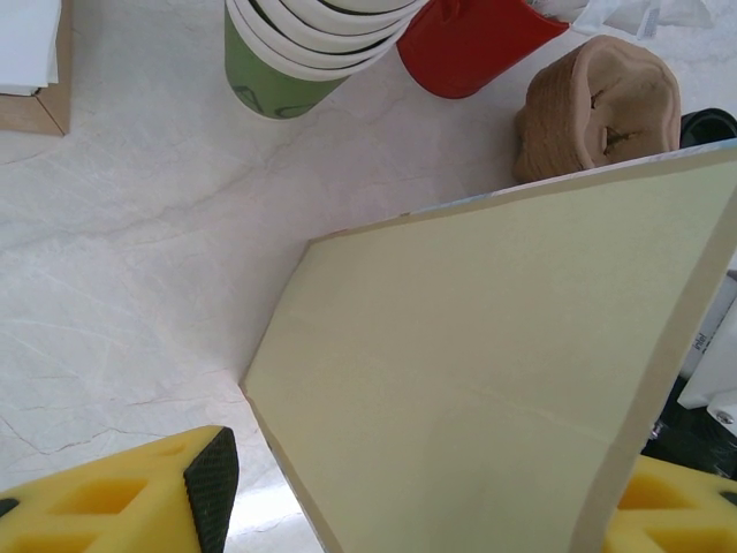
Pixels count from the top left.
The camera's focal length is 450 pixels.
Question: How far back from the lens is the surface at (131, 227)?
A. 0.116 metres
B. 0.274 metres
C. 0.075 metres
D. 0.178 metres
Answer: B

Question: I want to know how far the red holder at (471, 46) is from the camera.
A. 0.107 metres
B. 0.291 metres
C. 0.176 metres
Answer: B

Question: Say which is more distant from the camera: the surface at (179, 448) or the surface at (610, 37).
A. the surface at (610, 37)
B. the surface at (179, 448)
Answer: A

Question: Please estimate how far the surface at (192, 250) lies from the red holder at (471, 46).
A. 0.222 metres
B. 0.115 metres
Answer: A

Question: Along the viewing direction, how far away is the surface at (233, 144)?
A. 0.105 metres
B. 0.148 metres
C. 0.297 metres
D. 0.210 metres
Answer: C

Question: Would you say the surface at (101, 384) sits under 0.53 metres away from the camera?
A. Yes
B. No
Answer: A

